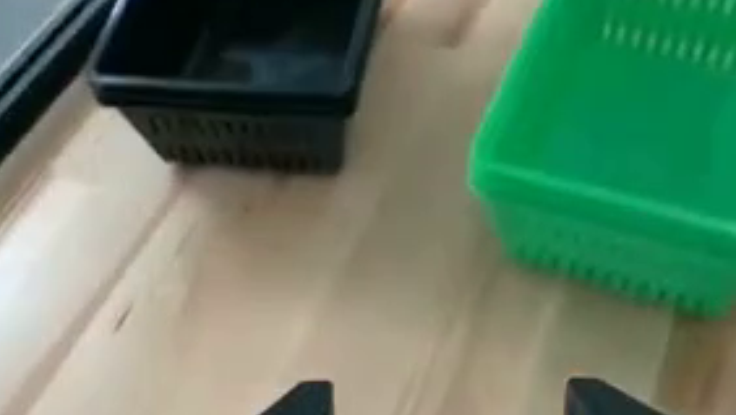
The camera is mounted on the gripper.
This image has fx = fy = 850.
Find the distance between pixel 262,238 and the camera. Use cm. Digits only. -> 37.6
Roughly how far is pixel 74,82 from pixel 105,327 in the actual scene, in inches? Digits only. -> 6.2
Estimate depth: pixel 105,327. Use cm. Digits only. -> 35.5
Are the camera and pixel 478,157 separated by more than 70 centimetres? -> no
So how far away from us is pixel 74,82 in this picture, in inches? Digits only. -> 17.8
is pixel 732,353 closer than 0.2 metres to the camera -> no
